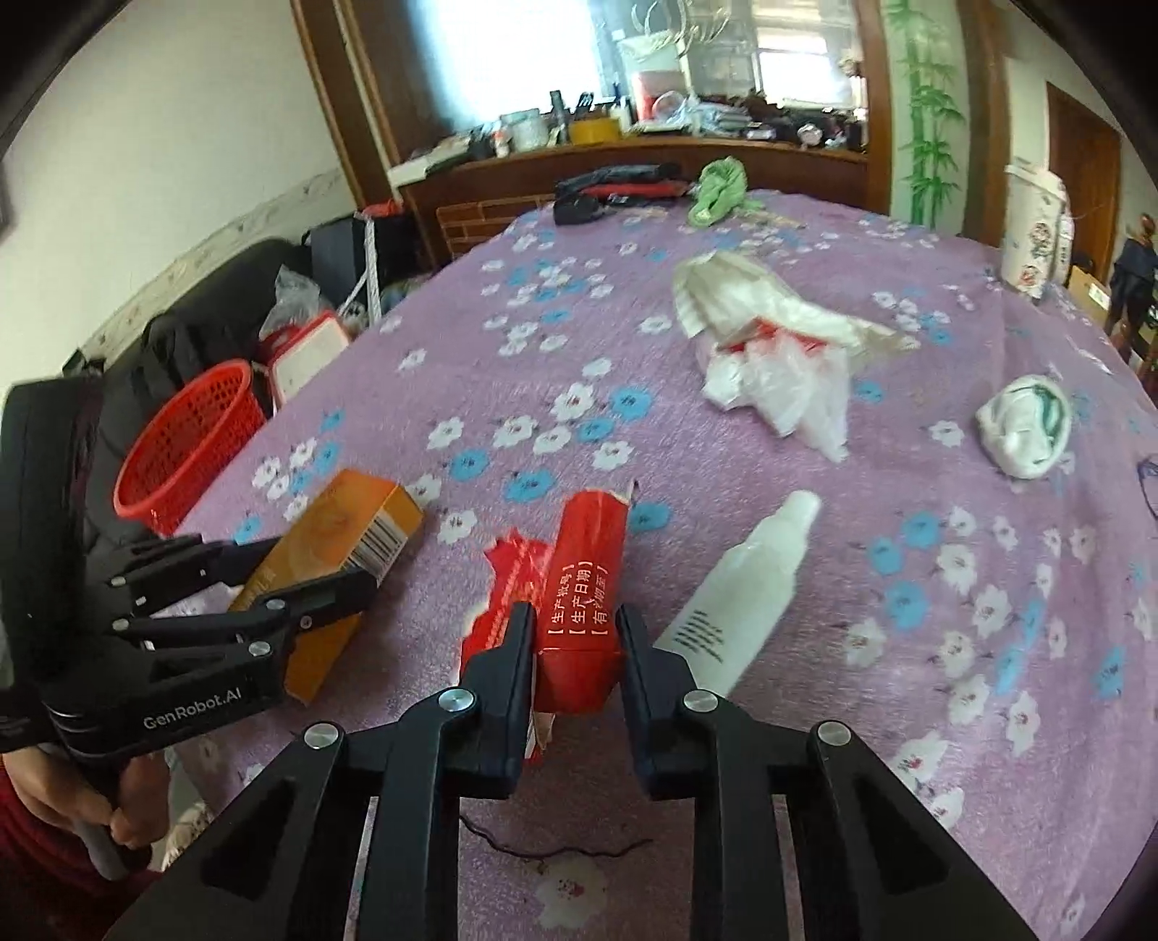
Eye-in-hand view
The camera is separated from the white bottle by 13.5 cm.
The breadth of the torn red carton is about 1.9 cm.
